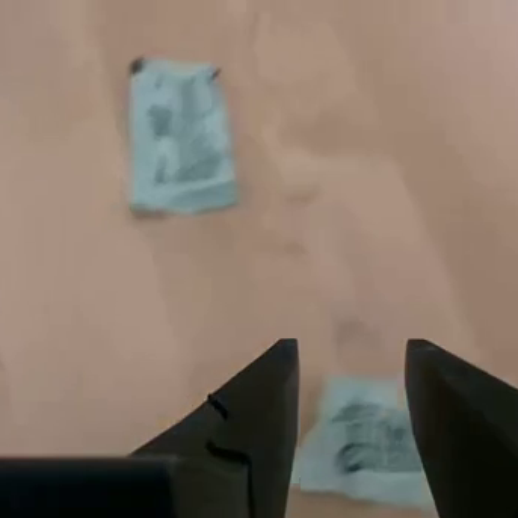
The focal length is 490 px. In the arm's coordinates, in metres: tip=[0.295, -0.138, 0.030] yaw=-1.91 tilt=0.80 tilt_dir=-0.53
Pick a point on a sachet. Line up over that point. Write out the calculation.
Sachet: pixel (357, 437)
Going straight down, the gripper lands at: (311, 396)
Error right in the image ≈ 0.014 m
Error up in the image ≈ -0.011 m
Image right, in the arm's axes = (cos(yaw), sin(yaw)) = (cos(-1.91), sin(-1.91)) = (-0.333, -0.943)
Image up, in the arm's axes = (-sin(yaw), cos(yaw)) = (0.943, -0.333)
Move = error right × image right + error up × image up = 0.014 × (-0.333, -0.943) + (-0.011) × (0.943, -0.333) = (-0.015, -0.010) m
New position = tip + move = (0.295, -0.138) + (-0.015, -0.010) = (0.280, -0.148) m
Distance to move = √((-0.015)² + (-0.010)²) = 0.018 m
Already lined up (within 0.02 m)? 0.018 < 0.02, so yes
